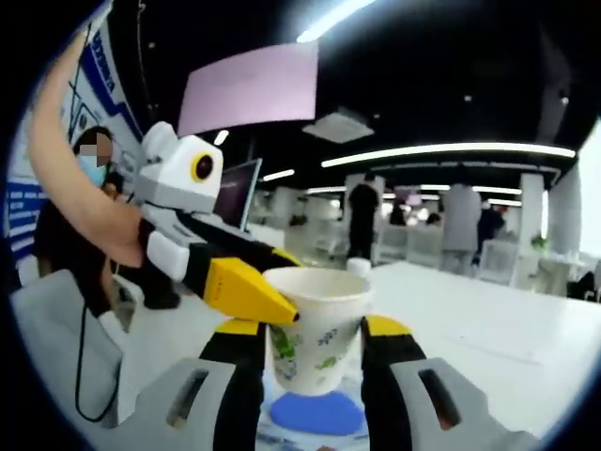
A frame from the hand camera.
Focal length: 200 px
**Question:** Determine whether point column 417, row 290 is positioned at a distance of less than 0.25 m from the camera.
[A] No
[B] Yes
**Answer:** [A] No

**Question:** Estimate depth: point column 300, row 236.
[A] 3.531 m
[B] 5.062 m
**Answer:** [B] 5.062 m

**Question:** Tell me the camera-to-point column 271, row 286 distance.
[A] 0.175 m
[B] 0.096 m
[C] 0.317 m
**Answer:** [B] 0.096 m

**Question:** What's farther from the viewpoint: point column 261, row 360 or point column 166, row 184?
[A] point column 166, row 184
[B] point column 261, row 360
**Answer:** [A] point column 166, row 184

